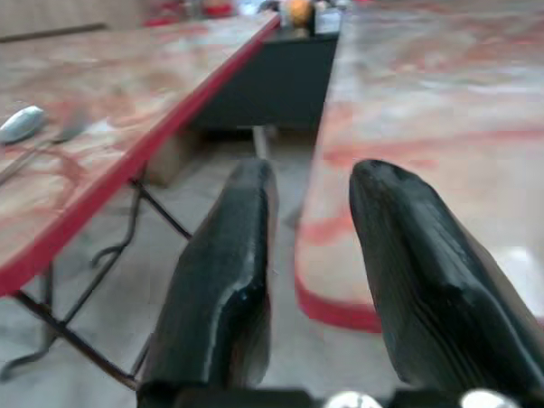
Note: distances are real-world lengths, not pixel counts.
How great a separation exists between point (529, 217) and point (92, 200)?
0.841 ft

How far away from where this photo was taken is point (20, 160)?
300mm

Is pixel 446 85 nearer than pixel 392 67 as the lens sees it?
Yes

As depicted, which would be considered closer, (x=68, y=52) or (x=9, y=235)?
(x=9, y=235)

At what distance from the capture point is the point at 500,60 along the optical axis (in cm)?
34.8

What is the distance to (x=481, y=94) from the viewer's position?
0.286 m

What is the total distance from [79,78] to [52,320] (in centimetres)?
43.0

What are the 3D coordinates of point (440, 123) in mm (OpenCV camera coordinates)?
(117, -56, 254)

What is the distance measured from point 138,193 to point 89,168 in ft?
2.440

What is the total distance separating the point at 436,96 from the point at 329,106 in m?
0.086

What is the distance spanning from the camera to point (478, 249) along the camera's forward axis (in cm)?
6.4

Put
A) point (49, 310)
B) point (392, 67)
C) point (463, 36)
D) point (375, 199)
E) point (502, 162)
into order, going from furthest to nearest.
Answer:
1. point (49, 310)
2. point (463, 36)
3. point (392, 67)
4. point (502, 162)
5. point (375, 199)

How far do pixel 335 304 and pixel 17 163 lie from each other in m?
0.288

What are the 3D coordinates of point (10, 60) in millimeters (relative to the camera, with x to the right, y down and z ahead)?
(-567, -312, 770)

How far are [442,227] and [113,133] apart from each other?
320 mm

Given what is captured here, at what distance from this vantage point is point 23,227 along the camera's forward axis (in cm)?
21.6

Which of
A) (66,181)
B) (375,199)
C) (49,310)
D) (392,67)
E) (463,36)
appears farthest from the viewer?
(49,310)

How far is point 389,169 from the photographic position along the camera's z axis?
84 millimetres

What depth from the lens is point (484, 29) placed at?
46.6 cm

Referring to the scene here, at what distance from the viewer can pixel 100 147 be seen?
302mm

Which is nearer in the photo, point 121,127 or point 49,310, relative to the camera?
point 121,127

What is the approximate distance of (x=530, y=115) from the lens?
0.244 m

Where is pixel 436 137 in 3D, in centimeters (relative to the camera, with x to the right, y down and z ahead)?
(10.7, -4.3, 23.7)
